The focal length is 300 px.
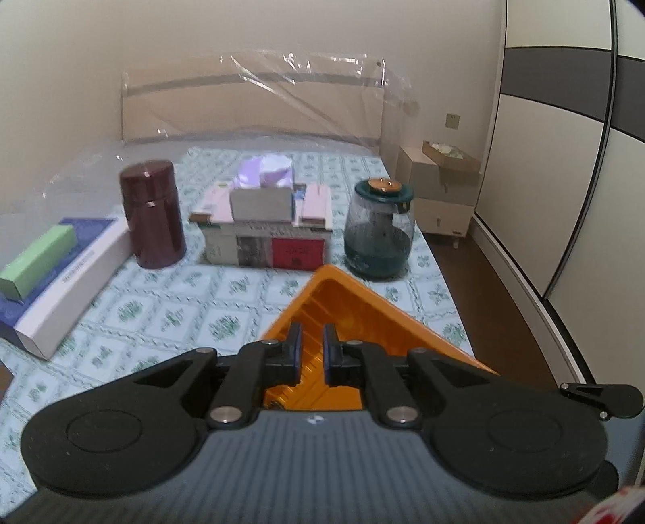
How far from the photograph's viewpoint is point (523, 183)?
119.5cm

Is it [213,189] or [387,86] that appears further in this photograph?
[387,86]

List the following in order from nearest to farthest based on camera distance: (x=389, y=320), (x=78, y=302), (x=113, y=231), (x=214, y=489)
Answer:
(x=214, y=489)
(x=389, y=320)
(x=78, y=302)
(x=113, y=231)

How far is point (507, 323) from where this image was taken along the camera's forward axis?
1.12 m

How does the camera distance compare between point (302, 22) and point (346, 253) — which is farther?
point (302, 22)

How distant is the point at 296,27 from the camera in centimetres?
126.3

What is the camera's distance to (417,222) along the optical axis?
1.51m

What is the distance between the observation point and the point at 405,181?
57.36 inches

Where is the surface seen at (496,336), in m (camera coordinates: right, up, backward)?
(0.758, -0.340, -1.061)

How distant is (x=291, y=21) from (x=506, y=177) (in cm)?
142.7

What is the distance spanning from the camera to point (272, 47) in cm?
132.5

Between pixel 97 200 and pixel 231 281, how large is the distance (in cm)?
65.0

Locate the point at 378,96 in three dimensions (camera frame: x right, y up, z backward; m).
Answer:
(0.330, 0.829, -1.385)

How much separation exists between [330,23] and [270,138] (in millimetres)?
726

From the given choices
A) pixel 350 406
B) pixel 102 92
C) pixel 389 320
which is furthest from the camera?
pixel 102 92

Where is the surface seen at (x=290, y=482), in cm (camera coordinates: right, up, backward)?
(-0.4, -3.9, -4.1)

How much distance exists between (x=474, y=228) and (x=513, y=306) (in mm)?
631

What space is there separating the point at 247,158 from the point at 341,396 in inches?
40.40

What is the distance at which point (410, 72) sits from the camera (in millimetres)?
1367

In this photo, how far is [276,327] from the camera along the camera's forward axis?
284 mm

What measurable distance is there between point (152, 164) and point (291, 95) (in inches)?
45.49

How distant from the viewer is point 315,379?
0.31m

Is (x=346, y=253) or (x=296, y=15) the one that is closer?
(x=346, y=253)
